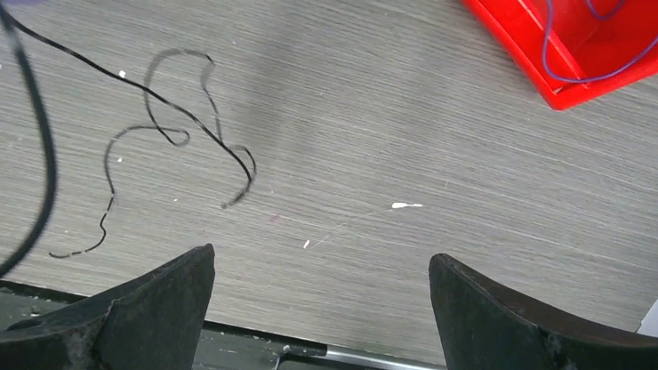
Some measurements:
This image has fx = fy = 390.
- What's the left-right separation from the fingertips to the red bin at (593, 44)?
- Right by 19.0 cm.
